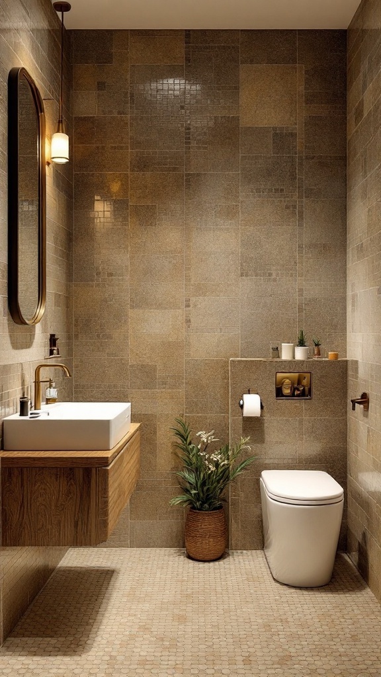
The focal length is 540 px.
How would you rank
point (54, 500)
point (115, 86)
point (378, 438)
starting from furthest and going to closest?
point (115, 86) → point (378, 438) → point (54, 500)

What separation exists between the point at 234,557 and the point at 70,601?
93 centimetres

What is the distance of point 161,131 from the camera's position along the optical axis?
3.12m

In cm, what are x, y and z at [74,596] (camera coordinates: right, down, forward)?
(-54, 121, 253)

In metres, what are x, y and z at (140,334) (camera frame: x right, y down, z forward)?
(-0.29, -0.02, 3.14)

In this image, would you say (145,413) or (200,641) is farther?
(145,413)

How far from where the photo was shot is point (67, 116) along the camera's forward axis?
10.1 ft

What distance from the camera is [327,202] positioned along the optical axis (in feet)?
10.2

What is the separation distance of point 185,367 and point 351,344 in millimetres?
944

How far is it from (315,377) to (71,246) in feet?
5.21

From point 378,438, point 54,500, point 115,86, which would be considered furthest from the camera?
point 115,86

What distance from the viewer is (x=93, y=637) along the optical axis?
218 cm

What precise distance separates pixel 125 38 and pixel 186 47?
0.36 metres

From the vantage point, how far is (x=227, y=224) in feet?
10.3

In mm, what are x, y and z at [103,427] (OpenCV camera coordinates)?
(-336, 344, 2088)

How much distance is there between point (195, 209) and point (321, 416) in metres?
1.38

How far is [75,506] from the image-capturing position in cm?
201

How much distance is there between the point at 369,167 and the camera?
2.68 metres

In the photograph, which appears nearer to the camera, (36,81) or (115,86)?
(36,81)

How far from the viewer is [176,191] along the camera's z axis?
10.3 ft

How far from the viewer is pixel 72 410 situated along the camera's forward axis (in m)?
2.50

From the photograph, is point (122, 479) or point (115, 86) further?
point (115, 86)

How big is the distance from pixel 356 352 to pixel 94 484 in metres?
1.60
